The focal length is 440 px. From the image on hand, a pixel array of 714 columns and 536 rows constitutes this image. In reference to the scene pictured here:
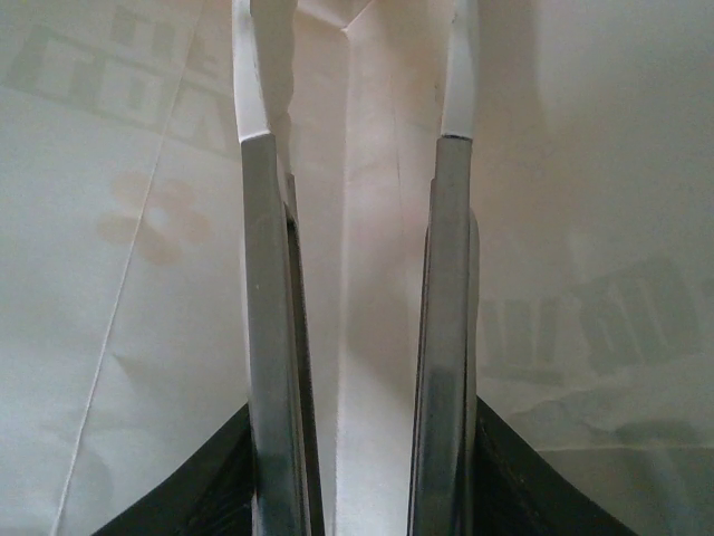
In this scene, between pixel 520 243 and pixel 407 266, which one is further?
pixel 407 266

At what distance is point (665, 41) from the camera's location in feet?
0.48

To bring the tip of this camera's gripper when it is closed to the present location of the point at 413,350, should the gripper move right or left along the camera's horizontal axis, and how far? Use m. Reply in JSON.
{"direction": "right", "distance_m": 0.023}

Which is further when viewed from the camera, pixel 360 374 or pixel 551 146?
pixel 360 374

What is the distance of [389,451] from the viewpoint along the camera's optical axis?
20.2cm

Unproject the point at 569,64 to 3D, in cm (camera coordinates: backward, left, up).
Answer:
(-16.0, -7.8, 7.4)

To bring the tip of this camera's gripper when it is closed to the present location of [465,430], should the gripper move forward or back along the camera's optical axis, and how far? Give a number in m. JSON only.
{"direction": "back", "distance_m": 0.022}

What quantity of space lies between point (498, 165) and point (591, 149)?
0.109 ft

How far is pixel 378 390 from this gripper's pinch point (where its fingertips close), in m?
0.11

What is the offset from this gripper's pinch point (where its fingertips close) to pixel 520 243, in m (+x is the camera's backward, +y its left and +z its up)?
(-0.076, -0.063, 0.041)

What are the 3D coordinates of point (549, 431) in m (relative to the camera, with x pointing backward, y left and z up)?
(-0.169, -0.075, -0.065)

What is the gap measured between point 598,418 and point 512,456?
12.0 centimetres

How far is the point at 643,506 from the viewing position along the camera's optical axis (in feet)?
0.51

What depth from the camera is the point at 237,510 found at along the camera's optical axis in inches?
2.78

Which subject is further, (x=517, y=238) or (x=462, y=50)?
(x=517, y=238)

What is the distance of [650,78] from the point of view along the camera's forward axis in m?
0.15

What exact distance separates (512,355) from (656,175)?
0.08 m

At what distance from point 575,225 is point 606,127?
3.6 cm

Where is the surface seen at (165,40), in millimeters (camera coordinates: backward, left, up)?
(-260, 115, 135)

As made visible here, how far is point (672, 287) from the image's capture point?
0.15 metres

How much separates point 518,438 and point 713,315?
0.12 metres

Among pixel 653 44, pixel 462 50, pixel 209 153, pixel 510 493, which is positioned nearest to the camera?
pixel 510 493

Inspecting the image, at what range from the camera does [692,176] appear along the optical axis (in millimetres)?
144

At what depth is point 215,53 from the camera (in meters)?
0.24

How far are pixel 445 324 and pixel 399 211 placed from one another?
0.12 meters

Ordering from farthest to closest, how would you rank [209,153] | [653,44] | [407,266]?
1. [209,153]
2. [407,266]
3. [653,44]

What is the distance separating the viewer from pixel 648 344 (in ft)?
0.50
